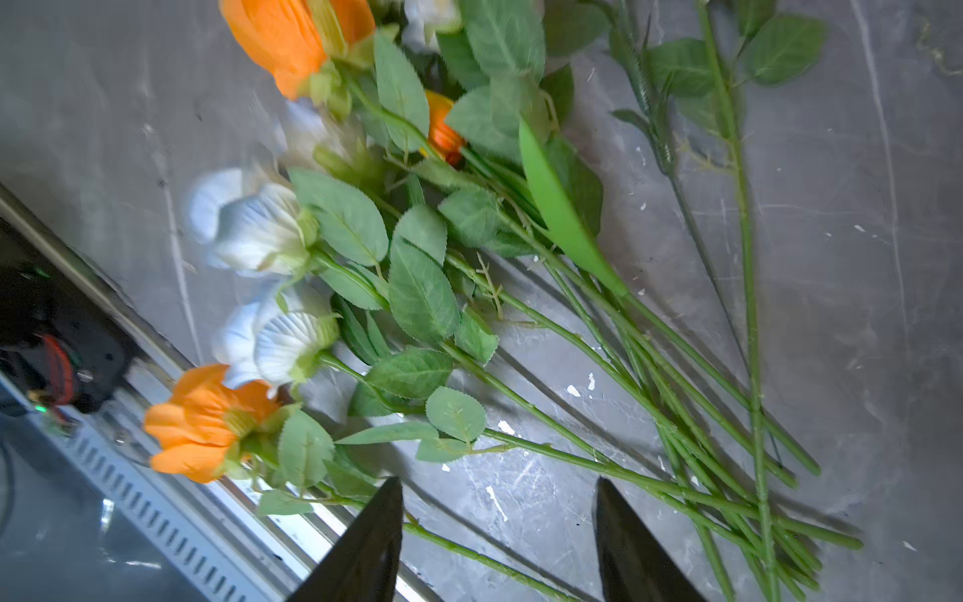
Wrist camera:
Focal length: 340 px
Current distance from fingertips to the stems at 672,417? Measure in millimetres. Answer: Roughly 179 millimetres.
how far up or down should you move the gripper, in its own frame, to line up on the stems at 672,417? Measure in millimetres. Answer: 77 millimetres down.
